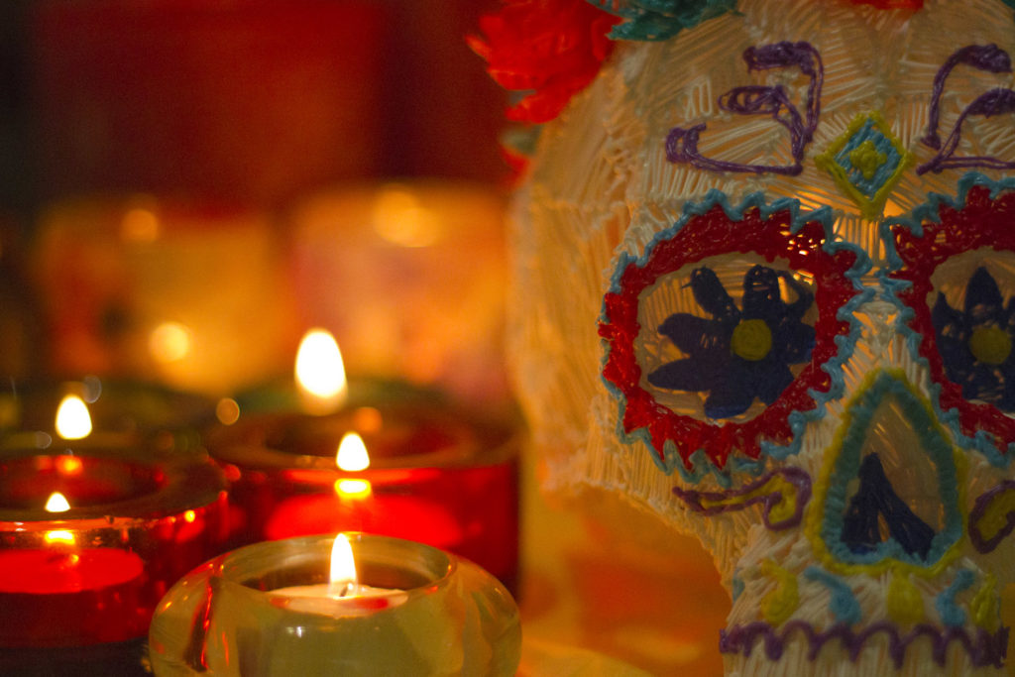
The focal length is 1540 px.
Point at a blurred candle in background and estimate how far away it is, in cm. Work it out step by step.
Pixel: (165, 291)
Opposite edges: (33, 267), (292, 318)
Size in the image = √((292 − 33)² + (318 − 267)²) = 264 px
Physical size ≈ 10.2 cm
Distance from the camera = focal length × physical size ÷ size in the image = 1540 × 10.2 ÷ 264 = 59.5 cm
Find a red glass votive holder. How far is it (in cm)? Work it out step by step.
Pixel: (397, 485)
Opposite edges: (209, 452), (516, 489)
Size in the image = √((516 − 209)² + (489 − 452)²) = 309 px
Physical size ≈ 8.2 cm
Distance from the camera = focal length × physical size ÷ size in the image = 1540 × 8.2 ÷ 309 = 40.9 cm
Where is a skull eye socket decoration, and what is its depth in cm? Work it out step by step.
Pixel: (729, 339)
Opposite edges: (647, 442), (820, 211)
Size in the image = √((820 − 647)² + (442 − 211)²) = 289 px
Physical size ≈ 6.8 cm
Distance from the camera = focal length × physical size ÷ size in the image = 1540 × 6.8 ÷ 289 = 36.2 cm
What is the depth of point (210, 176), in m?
0.657
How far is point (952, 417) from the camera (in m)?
0.354
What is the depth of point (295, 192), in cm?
66.8
